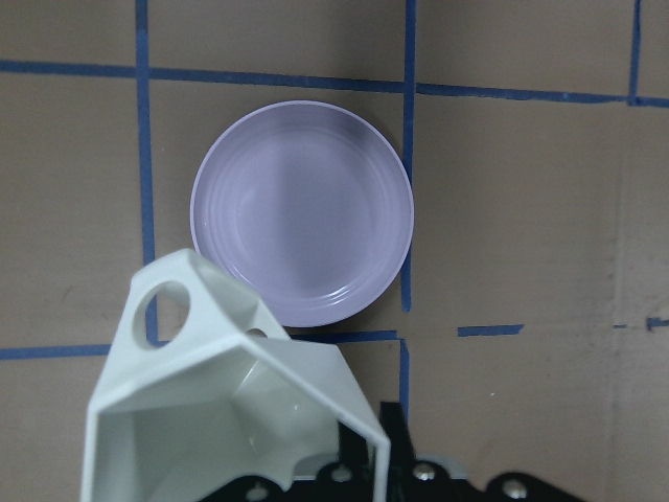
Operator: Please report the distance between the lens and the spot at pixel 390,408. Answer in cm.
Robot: 15.3
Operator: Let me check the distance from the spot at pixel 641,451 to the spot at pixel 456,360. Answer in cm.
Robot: 26.2
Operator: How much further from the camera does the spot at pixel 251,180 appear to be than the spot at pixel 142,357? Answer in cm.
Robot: 29.9
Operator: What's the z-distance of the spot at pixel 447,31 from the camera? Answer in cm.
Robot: 45.8
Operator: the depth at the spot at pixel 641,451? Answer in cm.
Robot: 55.3
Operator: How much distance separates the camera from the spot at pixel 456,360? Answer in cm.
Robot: 49.8
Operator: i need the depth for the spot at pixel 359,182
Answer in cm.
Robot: 45.2
